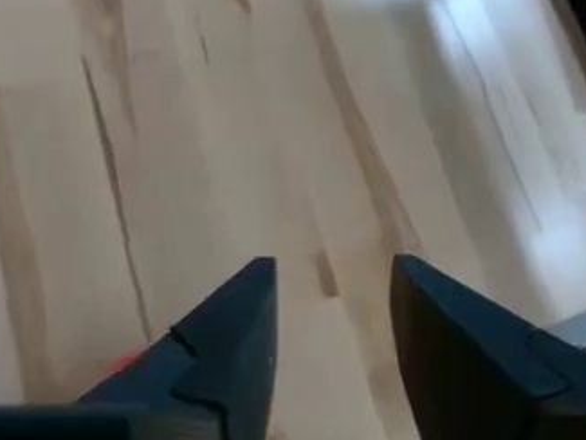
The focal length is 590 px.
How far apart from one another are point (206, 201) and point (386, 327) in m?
0.100

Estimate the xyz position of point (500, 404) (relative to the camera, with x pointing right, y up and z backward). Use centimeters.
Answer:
(2.2, -2.0, -6.4)

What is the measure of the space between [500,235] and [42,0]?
253mm

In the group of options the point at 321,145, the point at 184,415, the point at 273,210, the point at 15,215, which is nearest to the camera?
the point at 184,415

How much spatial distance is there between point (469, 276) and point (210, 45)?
17.3 centimetres

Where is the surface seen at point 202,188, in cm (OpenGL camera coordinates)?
(-3.8, 1.4, -24.8)

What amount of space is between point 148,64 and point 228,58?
0.039m

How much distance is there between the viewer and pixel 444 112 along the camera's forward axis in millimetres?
330

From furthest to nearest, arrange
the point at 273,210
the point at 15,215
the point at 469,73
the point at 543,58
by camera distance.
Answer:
the point at 543,58
the point at 469,73
the point at 273,210
the point at 15,215

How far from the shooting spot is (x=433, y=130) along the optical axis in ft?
1.056

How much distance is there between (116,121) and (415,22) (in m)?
0.194

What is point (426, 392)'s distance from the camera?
8.8 centimetres

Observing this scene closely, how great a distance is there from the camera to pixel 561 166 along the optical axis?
0.365m

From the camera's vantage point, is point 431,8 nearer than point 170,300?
No

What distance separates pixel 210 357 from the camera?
69mm

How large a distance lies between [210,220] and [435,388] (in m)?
0.171

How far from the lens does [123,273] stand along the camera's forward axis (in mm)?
222

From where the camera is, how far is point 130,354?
0.215 m

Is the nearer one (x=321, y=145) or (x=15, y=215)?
(x=15, y=215)

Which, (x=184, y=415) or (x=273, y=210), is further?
(x=273, y=210)

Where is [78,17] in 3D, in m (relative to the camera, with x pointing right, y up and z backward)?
(-0.091, 0.086, -0.244)

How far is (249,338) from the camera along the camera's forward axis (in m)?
0.075

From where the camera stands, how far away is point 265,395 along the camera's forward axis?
9.2 cm
